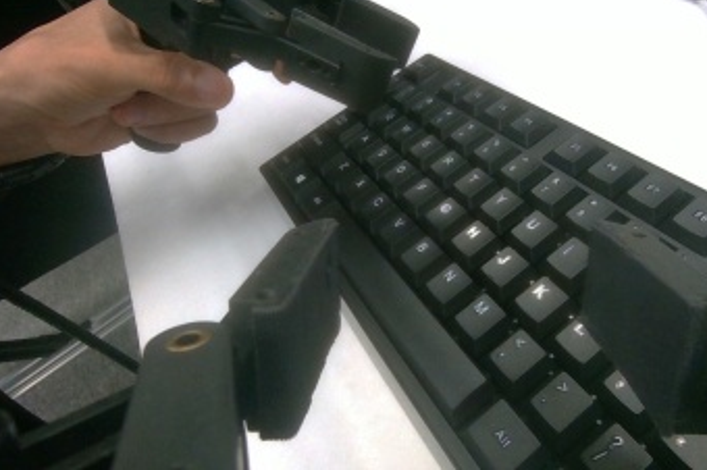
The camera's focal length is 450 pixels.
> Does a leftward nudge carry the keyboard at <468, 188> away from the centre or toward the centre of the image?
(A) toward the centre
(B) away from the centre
(A)
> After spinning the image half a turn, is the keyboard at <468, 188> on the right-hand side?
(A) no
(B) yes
(A)
